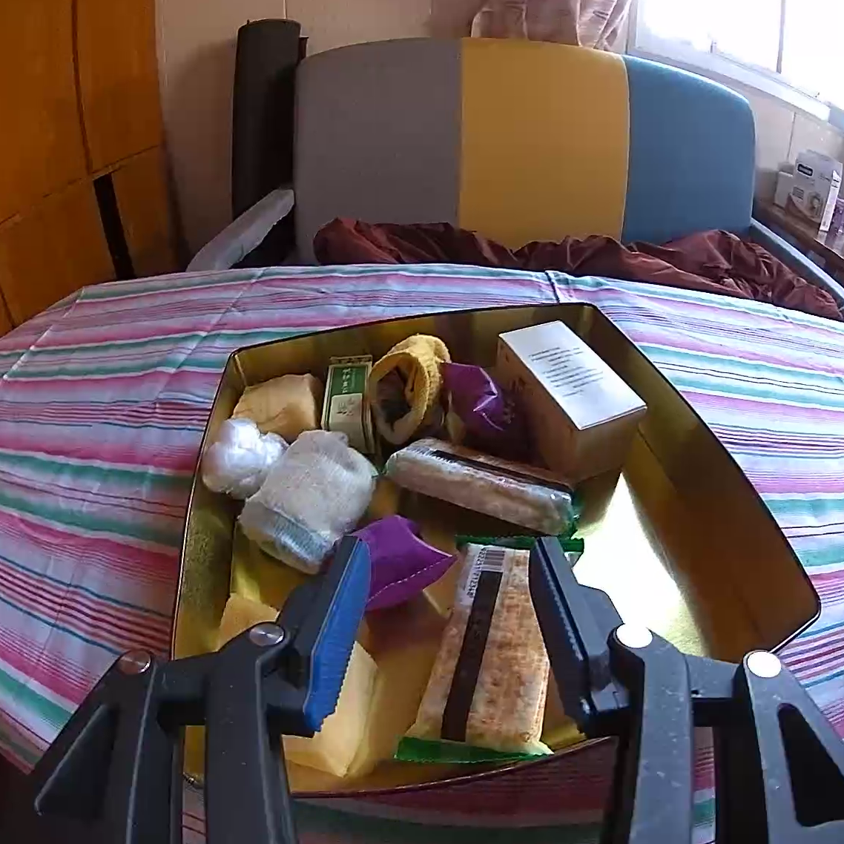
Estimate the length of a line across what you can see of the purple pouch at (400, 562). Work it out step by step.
Real span ≈ 3.9 cm
Endpoints: (379, 519), (417, 596)
Span in pixels = √((417 − 379)² + (596 − 519)²) = 86 px
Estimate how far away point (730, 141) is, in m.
0.808
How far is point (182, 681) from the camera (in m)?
0.064
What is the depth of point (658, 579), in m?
0.223
